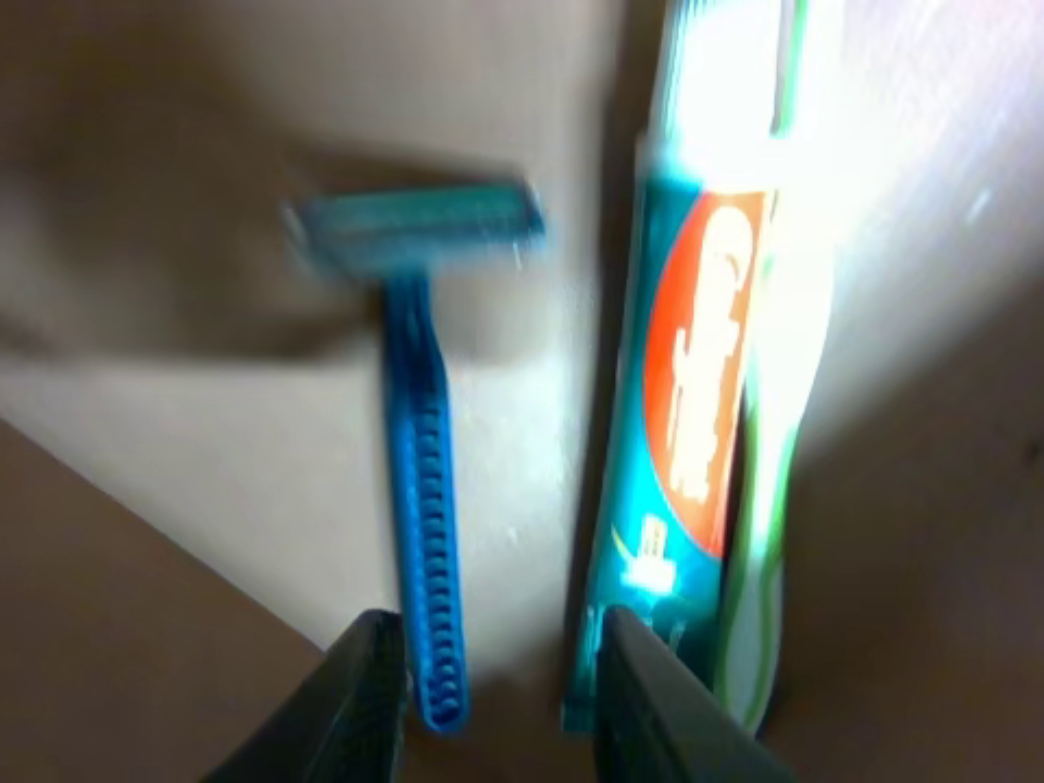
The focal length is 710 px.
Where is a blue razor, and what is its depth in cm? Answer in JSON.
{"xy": [381, 238], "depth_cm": 11.4}
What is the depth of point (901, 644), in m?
0.14
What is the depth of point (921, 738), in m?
0.13
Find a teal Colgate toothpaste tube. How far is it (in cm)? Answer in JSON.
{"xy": [710, 166], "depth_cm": 10.5}
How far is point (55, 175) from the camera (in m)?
0.12
